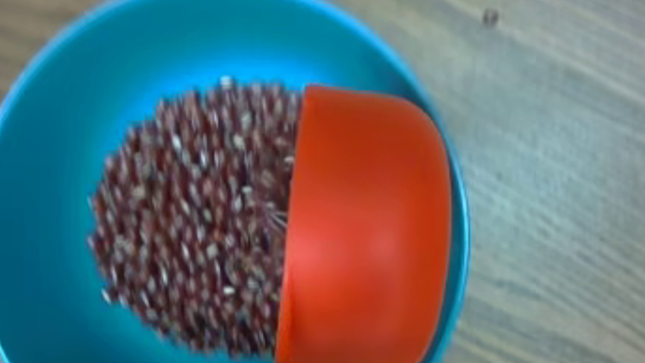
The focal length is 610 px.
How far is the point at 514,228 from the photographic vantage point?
28.2 centimetres

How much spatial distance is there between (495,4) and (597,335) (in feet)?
0.515

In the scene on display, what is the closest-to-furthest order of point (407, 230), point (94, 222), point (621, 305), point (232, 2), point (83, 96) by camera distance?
point (407, 230), point (232, 2), point (83, 96), point (94, 222), point (621, 305)

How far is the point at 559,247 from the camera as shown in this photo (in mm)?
280

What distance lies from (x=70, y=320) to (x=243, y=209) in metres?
0.080

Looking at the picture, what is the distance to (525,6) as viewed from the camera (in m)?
0.286

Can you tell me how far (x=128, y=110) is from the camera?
0.249 m

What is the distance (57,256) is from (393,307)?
0.574 ft

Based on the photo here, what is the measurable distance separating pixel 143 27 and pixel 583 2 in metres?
0.194

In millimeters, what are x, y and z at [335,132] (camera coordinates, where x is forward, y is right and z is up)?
(109, 2, 8)

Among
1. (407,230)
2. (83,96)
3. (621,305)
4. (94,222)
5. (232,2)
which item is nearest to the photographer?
(407,230)

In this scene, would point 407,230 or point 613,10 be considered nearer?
point 407,230

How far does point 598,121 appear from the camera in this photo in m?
0.280

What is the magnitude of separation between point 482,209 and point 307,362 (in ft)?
0.630

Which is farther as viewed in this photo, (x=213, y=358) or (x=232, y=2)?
(x=213, y=358)

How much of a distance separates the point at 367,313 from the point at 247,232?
14.3 cm

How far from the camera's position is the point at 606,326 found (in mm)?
276

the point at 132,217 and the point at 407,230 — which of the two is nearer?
the point at 407,230

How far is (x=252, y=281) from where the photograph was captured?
243mm

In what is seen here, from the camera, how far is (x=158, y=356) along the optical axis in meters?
0.247

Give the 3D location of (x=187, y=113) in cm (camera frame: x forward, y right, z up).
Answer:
(25.1, -5.6, 2.8)

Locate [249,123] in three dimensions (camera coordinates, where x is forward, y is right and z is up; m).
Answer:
(0.246, -0.030, 0.023)

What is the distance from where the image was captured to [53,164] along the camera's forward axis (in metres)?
0.231
